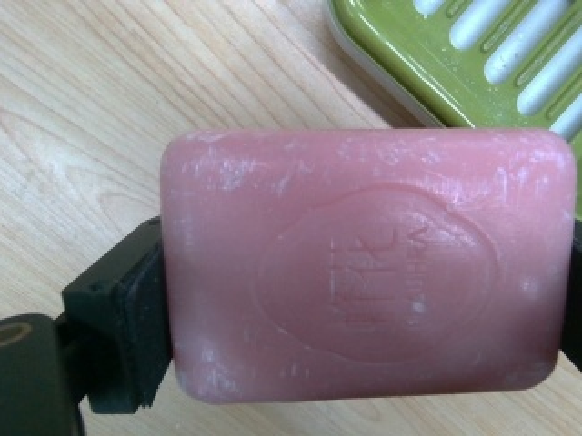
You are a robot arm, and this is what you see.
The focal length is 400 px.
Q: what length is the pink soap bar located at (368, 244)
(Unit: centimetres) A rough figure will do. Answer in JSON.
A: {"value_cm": 7}
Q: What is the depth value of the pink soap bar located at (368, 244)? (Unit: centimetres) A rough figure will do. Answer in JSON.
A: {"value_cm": 7}
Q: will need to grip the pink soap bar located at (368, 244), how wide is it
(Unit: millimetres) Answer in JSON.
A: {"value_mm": 47}
